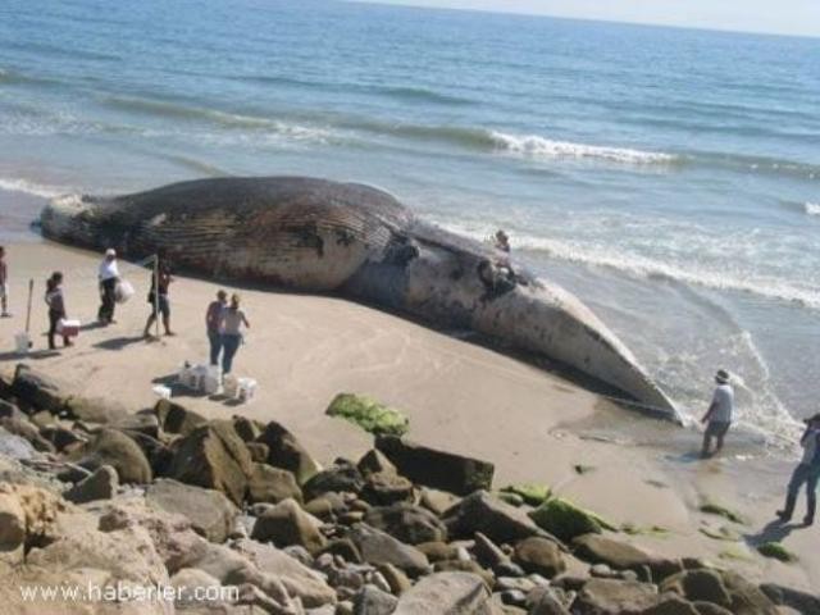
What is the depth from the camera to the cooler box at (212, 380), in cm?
1458.6
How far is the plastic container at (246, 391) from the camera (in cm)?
1450.0
